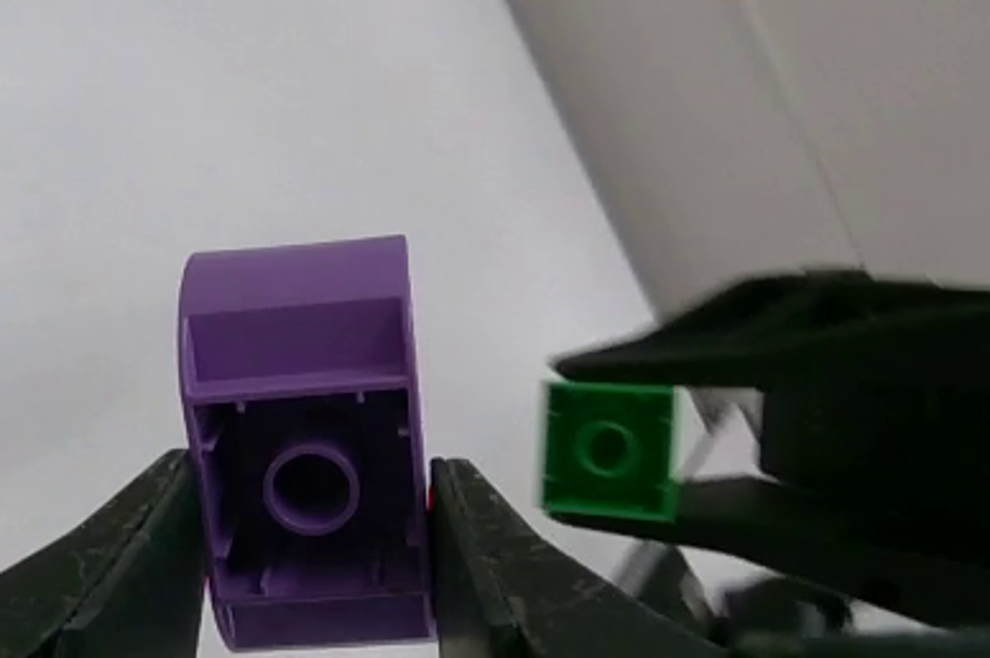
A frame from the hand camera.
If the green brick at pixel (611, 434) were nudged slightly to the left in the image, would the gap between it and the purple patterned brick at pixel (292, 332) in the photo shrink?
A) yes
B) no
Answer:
A
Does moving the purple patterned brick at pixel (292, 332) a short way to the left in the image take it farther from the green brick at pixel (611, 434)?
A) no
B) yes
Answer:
B
